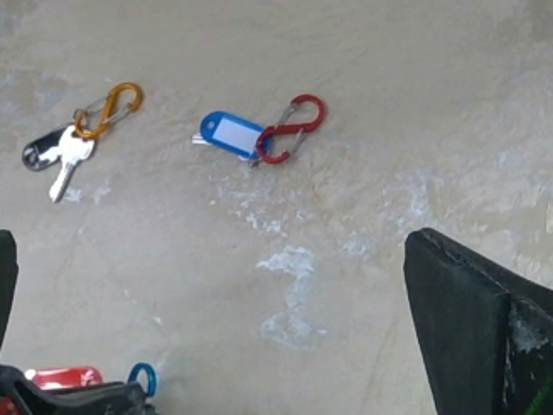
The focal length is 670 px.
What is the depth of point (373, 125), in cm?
39.7
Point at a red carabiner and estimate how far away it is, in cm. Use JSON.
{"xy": [297, 102], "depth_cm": 41.3}
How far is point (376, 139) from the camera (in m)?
0.394
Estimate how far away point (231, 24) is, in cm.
44.5
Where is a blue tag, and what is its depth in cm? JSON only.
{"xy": [223, 130], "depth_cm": 42.1}
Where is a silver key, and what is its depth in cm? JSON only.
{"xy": [76, 149], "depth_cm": 45.0}
